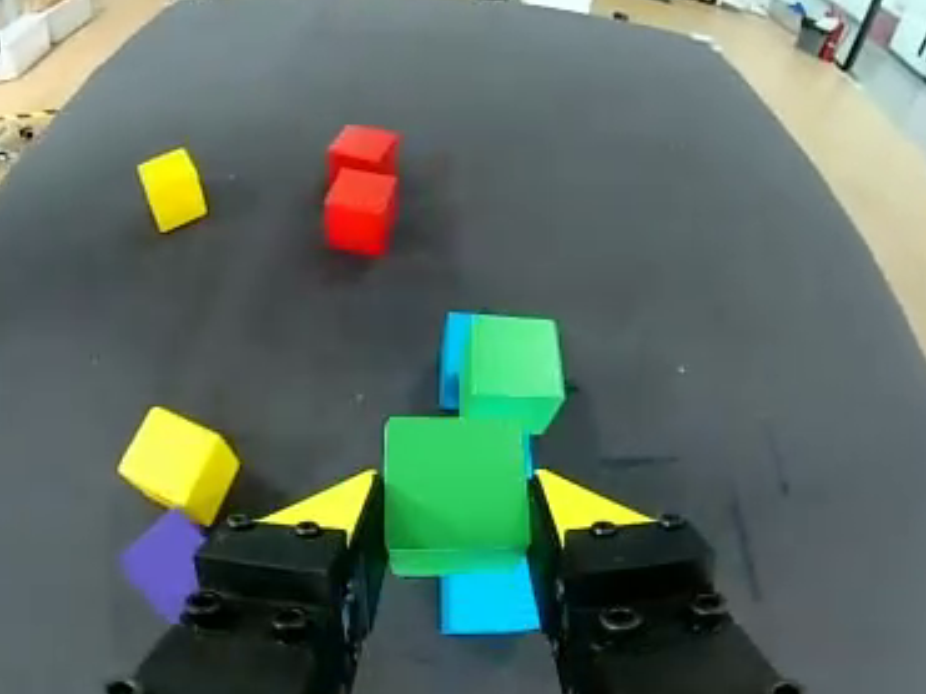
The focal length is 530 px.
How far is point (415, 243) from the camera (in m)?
0.277
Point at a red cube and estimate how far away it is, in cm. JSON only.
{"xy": [363, 203], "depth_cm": 25.0}
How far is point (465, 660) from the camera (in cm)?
15.0
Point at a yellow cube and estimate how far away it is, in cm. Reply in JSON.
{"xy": [178, 465], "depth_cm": 15.3}
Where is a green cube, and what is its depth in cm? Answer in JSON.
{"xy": [512, 378], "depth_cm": 16.2}
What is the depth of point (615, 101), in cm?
41.7
